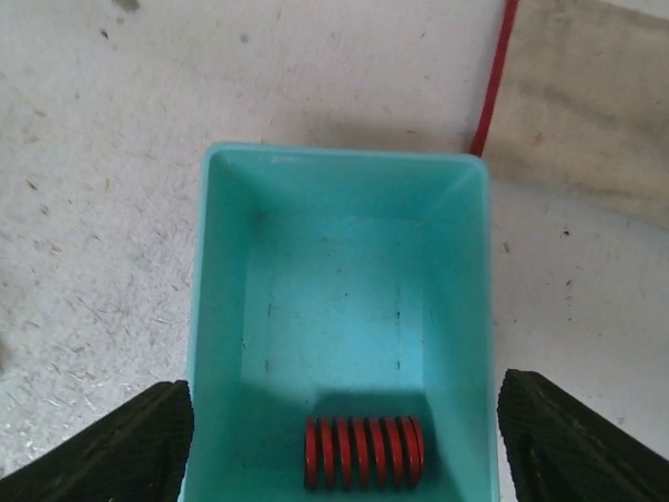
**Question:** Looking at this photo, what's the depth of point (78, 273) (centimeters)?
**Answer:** ~21.4 cm

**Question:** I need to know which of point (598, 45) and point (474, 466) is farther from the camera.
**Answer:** Point (598, 45)

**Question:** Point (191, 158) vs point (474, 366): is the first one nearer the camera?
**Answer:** No

